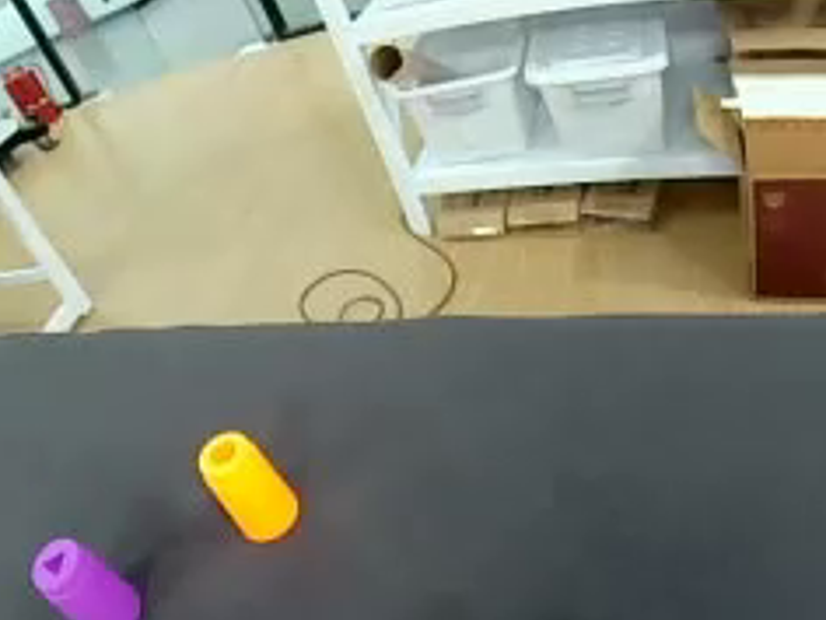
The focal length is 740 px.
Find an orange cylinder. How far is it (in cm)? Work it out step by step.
Location: (250, 485)
Endpoints: (213, 438), (283, 534)
Span in pixels = √((283 − 213)² + (534 − 438)²) = 119 px
True span ≈ 6.0 cm
Depth = focal length × true span / span in pixels = 740 × 6.0 / 119 = 37.3 cm
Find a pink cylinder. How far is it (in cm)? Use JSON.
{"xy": [99, 604], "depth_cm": 35.3}
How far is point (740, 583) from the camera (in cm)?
26.6
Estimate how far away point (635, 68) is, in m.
1.33
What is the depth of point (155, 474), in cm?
44.2
